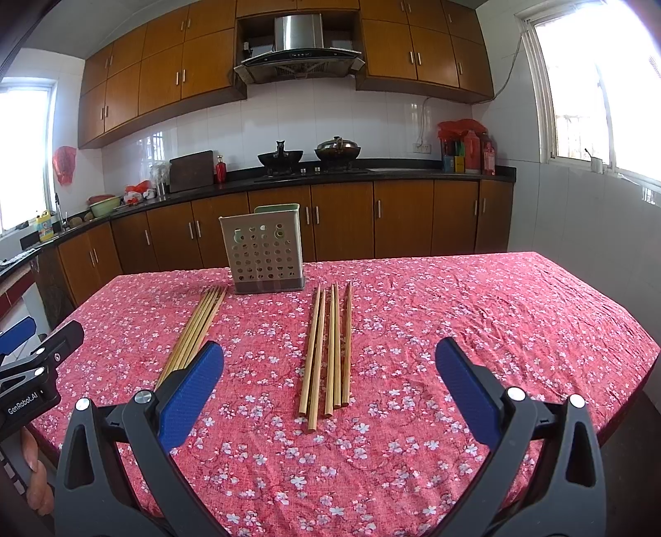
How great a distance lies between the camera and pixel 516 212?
5.039 ft

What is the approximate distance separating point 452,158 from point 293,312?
1.98 metres

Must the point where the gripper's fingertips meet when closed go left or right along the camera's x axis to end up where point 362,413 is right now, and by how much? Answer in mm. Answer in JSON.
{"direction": "right", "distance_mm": 30}

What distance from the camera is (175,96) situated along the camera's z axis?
48.86 inches

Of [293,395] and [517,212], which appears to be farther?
[517,212]

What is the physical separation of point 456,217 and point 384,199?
54.6 cm

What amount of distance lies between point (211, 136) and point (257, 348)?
2.03 m

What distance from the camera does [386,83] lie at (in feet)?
4.87

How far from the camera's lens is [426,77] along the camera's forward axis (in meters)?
1.36

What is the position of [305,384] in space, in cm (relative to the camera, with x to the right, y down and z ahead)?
(-2.6, 11.9, 24.3)

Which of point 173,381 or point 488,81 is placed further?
point 488,81

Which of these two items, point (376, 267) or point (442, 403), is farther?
point (376, 267)

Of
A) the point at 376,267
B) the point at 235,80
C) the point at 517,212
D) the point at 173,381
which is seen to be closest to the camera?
the point at 173,381

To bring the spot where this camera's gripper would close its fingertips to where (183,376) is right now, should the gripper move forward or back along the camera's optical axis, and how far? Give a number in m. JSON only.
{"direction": "back", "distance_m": 0.053}

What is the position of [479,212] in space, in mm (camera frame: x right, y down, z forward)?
(1064, -396, 1566)

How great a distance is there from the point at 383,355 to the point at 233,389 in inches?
6.82

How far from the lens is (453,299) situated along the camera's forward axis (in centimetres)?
38.3

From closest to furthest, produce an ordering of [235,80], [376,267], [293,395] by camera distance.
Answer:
1. [293,395]
2. [376,267]
3. [235,80]

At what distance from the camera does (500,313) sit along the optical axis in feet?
1.08

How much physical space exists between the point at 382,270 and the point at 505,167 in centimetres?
181.6

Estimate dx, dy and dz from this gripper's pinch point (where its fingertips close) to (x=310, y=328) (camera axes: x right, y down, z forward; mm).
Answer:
(-26, 43, 202)

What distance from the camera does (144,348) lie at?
0.29 meters

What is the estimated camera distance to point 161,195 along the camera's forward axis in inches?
67.63

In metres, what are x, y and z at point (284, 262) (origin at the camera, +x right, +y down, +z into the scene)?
(-0.076, -0.009, 0.422)

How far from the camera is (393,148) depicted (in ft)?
6.19

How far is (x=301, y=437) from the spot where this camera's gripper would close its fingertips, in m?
0.13

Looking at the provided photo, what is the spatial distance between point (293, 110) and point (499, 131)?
5.508 feet
